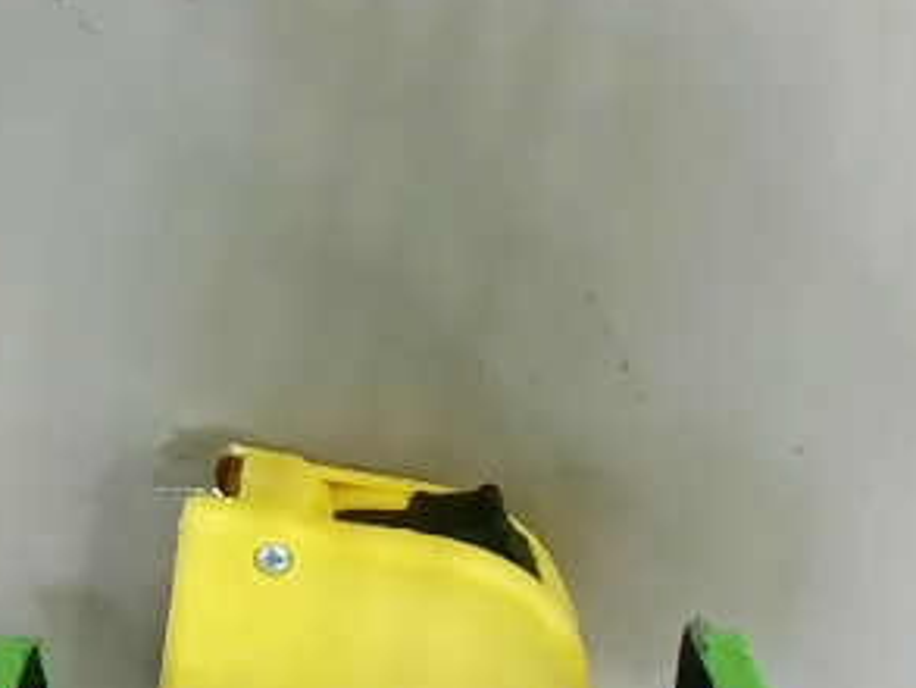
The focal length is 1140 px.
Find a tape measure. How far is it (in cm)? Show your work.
Position in the image: (364, 686)
Opposite edges: (162, 653), (584, 663)
Span in pixels = √((584 - 162)² + (663 - 653)²) = 422 px
Physical span ≈ 5.2 cm
Distance from the camera = focal length · physical span / span in pixels = 1140 · 5.2 / 422 = 14.0 cm
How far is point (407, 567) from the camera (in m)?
0.130
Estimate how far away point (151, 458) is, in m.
0.150
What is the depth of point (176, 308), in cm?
14.3
